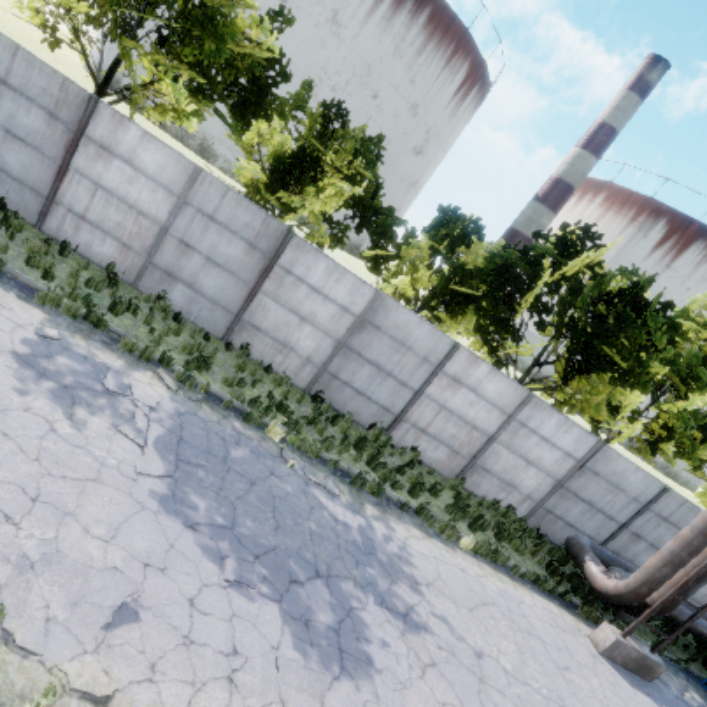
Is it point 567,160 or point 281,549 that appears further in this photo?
point 567,160

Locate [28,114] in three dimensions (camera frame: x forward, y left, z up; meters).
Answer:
(13.64, 8.12, 5.90)

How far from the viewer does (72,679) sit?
480cm

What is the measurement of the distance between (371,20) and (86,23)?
208ft

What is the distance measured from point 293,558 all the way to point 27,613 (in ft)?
15.1

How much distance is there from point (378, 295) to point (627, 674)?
11270mm

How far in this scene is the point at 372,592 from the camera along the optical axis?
9.68 meters

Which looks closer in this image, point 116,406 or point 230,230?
point 116,406

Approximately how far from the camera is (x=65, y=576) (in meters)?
5.74

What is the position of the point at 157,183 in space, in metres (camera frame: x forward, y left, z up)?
(14.61, 5.20, 4.41)

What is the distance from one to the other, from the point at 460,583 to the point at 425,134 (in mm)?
79921

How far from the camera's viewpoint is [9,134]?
13.7 metres

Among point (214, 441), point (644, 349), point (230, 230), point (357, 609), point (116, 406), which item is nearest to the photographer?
point (357, 609)

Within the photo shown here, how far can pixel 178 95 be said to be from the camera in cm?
1596

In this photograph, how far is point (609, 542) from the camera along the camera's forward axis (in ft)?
65.1

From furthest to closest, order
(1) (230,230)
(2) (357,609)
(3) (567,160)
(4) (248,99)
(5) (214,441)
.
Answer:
1. (3) (567,160)
2. (4) (248,99)
3. (1) (230,230)
4. (5) (214,441)
5. (2) (357,609)

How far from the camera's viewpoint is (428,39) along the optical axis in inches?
2955

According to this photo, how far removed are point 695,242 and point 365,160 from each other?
81.7 m

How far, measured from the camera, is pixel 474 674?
9499 mm

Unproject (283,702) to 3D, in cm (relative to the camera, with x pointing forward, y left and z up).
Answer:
(628, 84, -417)

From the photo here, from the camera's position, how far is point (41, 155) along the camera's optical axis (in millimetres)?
13966

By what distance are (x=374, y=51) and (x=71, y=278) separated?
228ft

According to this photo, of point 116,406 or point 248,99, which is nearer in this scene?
point 116,406
